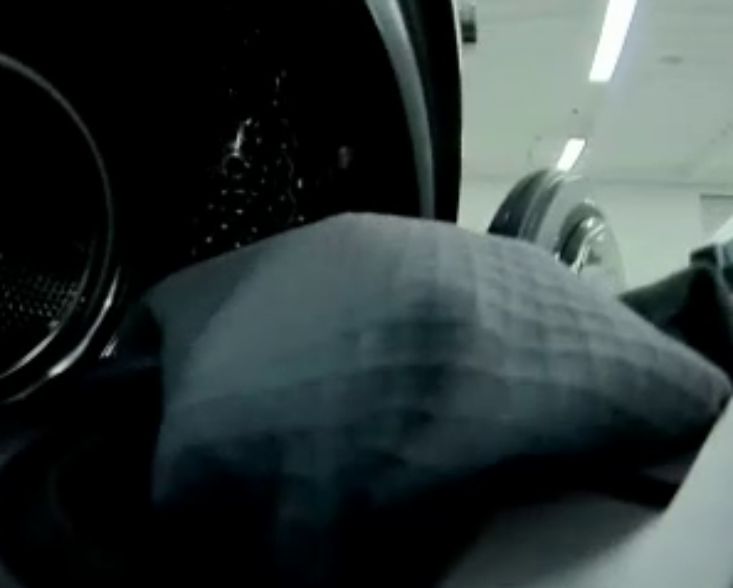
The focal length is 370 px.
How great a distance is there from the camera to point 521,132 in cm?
440.8

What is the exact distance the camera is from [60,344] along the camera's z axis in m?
0.427

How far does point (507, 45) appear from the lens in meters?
2.772

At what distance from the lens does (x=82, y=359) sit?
0.450 metres

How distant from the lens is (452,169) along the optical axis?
0.916ft

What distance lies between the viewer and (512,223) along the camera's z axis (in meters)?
0.357

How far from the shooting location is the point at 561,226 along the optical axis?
1.239 ft

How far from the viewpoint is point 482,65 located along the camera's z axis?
10.209 ft

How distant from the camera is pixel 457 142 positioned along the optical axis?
0.262 meters
